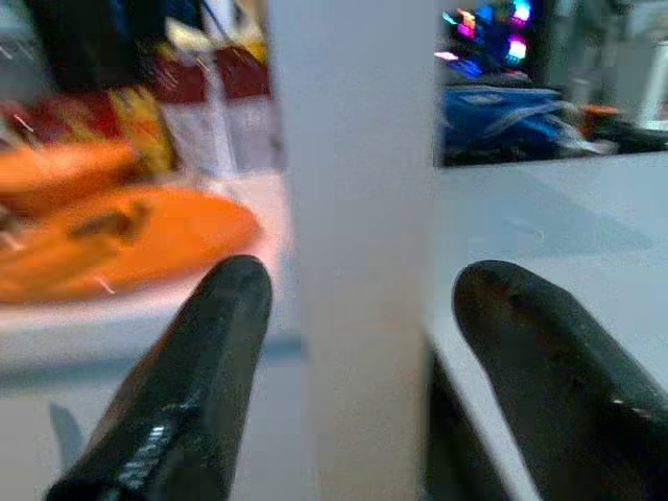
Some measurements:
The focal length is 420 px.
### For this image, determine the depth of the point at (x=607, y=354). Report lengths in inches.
The camera is 2.5 inches from the point at (x=607, y=354).

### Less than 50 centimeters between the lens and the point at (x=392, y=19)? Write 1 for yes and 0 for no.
1

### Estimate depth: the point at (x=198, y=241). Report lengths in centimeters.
36.0 centimeters.

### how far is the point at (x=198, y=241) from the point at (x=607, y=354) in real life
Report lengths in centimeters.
Roughly 33.6 centimeters.

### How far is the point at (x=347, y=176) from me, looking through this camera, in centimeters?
I'd estimate 24.7 centimeters.

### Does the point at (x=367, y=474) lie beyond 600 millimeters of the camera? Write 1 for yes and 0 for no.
0

